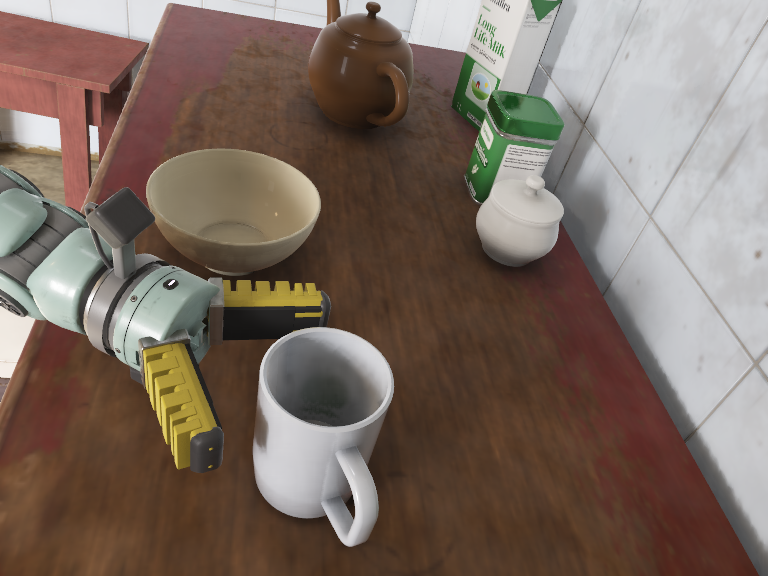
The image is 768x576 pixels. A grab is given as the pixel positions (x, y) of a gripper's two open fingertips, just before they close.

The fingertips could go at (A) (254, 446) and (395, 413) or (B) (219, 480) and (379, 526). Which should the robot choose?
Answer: A

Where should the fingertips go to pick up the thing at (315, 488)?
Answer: [[242, 416], [391, 440]]

